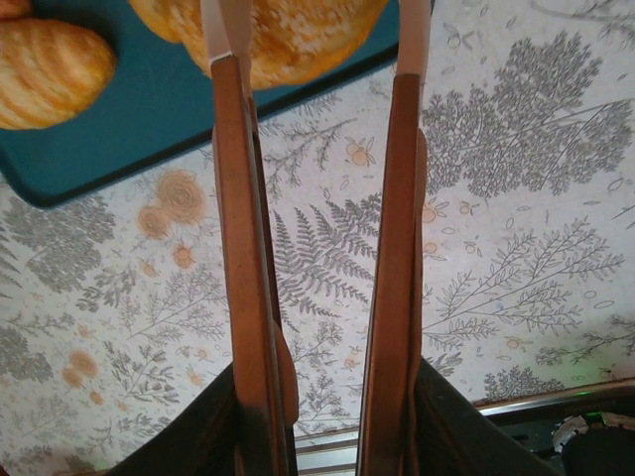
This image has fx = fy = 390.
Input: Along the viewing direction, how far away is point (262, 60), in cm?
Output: 16.7
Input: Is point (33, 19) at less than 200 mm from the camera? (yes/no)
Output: No
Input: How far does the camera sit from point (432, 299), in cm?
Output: 28.6
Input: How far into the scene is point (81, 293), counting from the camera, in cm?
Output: 39.8
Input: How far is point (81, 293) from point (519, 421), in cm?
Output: 42.4
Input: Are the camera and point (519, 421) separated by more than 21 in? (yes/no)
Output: No
